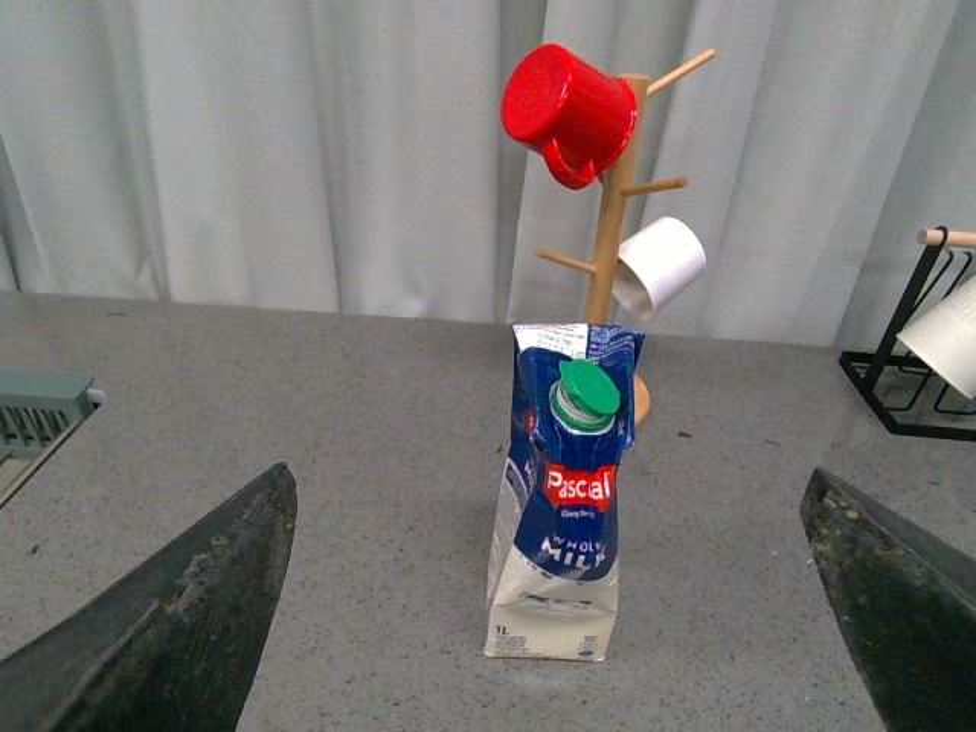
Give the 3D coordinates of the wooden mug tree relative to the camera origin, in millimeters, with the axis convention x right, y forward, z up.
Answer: (102, 475, 145)
